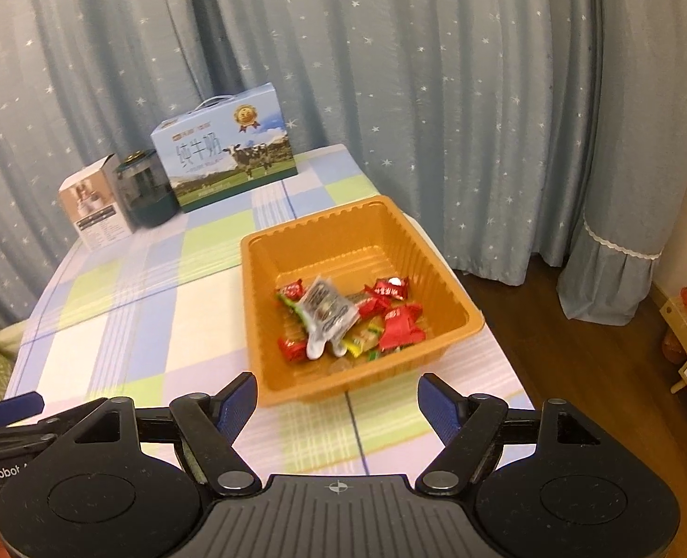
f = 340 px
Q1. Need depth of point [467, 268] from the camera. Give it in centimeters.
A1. Close to 142.6 cm.

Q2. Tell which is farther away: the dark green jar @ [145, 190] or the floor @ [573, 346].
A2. I think the floor.

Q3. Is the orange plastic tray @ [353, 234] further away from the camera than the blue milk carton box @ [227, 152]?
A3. No.

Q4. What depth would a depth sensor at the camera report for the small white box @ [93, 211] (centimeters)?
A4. Approximately 64.2 cm.

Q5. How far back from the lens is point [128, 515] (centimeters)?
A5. Point [128, 515] sits about 3.9 cm away.

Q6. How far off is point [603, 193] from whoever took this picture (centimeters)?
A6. I'd say 92.0 cm.

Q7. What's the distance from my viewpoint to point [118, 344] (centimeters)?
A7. I'd estimate 44.8 cm.

